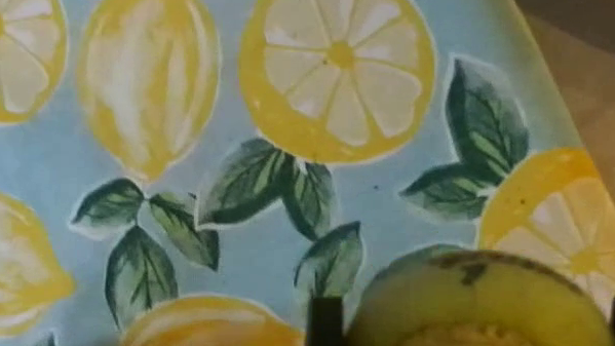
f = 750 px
Give the depth of the spot at (415, 149) relative to the camera.
28.1 cm.
What distance is the spot at (75, 345) from the camera at?
32.5 cm.
What's the depth of the spot at (129, 139) in this frame?
31.2 cm.
Is the spot at (9, 129) more remote from the camera than the spot at (570, 332)?
Yep.
